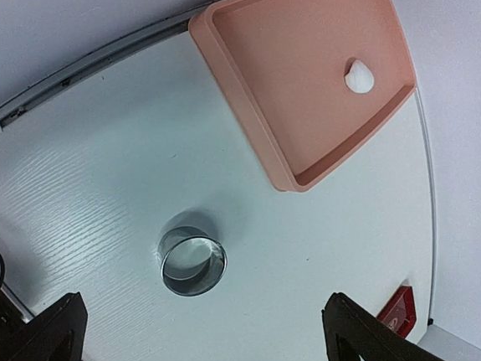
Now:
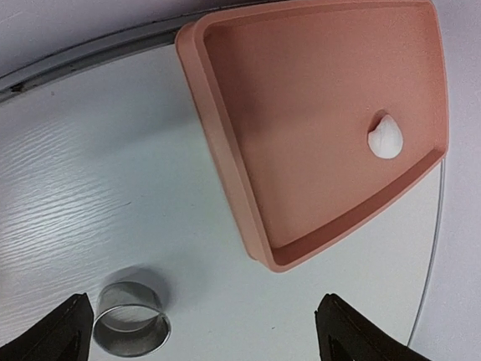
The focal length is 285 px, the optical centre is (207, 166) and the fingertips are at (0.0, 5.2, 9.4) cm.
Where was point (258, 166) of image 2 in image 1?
[268, 110]
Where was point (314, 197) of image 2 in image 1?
[316, 130]
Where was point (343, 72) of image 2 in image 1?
[315, 32]
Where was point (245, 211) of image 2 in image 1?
[267, 148]
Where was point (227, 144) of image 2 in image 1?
[244, 93]
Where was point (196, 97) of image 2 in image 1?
[212, 66]
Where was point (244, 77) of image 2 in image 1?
[245, 46]
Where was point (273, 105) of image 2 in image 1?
[270, 63]
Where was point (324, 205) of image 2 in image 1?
[325, 136]
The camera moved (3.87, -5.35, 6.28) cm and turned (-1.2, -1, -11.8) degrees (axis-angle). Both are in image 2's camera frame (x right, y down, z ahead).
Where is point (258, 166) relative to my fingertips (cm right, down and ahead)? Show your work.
Match in image 1: (268, 110)
Lens distortion: small
Without the rotation = (268, 110) rotated by (1.2, 1, 11.8) degrees = (284, 118)
Disparity in y = 118 - 166 = -48 px
Pixels from centre = 118 - 166 = -48 px
Depth = (focal length · move down - pixels from centre · move ahead) / disparity = (285 · (-5.35) - (-48) · 6.28) / (-48) = (-1524.75 - (-301.44)) / (-48) = -1223.31 / (-48) = 25.5 cm
Right of the camera = (x - centre x) · depth / focal length = (258 - 207) · 25.5 / 285 = 4.6 cm
Down from the camera = (y - centre y) · depth / focal length = (166 - 166) · 25.5 / 285 = 0.0 cm
From the fingertips = (right, down, depth) - fingertips = (4.6, 0.0, 25.5) - (0.0, 5.2, 9.4) = (4.6, -5.2, 16.1) cm
Would the fingertips close on that exact spot? no
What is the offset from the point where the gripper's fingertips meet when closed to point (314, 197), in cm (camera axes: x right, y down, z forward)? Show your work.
Match in image 1: (316, 130)
Lens distortion: small
Without the rotation = (316, 130) rotated by (1.2, 1, 11.8) degrees = (328, 147)
Disparity in y = 147 - 197 = -50 px
Pixels from centre = 147 - 166 = -19 px
Depth = (focal length · move down - pixels from centre · move ahead) / disparity = (285 · (-5.35) - (-19) · 6.28) / (-50) = (-1524.75 - (-119.32)) / (-50) = -1405.43 / (-50) = 28.1 cm
Right of the camera ≈ 11.1 cm
Down from the camera ≈ 3.2 cm
From the fingertips = (right, down, depth) - fingertips = (11.1, 3.2, 28.1) - (0.0, 5.2, 9.4) = (11.1, -2.0, 18.7) cm
Would the fingertips close on that exact spot? no
